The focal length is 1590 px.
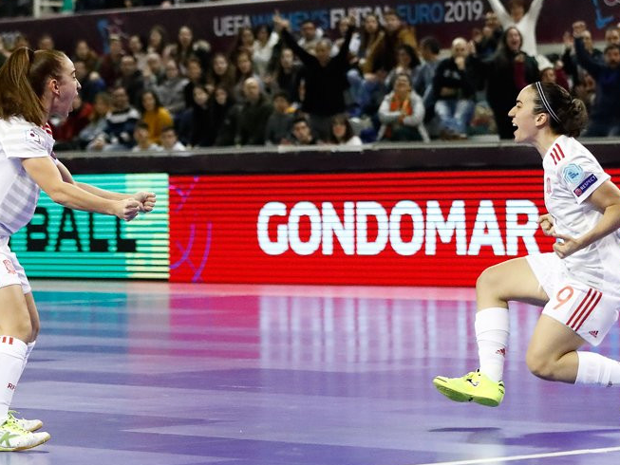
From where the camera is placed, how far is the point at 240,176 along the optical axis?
2260 cm

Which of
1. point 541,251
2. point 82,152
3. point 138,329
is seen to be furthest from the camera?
point 82,152

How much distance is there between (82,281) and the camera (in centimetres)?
2403

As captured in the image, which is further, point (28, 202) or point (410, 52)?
point (410, 52)

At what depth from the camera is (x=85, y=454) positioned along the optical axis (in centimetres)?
808

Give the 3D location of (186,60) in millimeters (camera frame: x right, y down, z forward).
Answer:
(-1884, -2631, 24255)

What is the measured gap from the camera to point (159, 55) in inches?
975

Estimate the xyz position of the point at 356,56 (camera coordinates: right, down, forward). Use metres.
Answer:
(0.66, -2.50, 22.56)

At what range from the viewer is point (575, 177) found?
8744 mm

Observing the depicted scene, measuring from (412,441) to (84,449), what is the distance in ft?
5.61

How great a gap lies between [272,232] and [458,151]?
3.18 metres

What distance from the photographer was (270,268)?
2236 cm

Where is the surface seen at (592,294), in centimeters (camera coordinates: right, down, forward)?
(157, 35, 881)

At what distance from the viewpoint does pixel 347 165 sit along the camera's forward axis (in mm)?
21497

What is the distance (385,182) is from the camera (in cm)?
2140

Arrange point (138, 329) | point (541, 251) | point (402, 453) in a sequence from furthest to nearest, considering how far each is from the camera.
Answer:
point (541, 251) → point (138, 329) → point (402, 453)

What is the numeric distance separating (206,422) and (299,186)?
12.9m

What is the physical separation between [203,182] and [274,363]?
10.7 metres

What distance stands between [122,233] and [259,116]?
3.01 metres

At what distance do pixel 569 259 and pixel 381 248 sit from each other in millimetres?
12528

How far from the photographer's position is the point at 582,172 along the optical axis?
28.7ft

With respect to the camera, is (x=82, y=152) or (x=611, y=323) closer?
(x=611, y=323)

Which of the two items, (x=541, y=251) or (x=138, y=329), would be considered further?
(x=541, y=251)
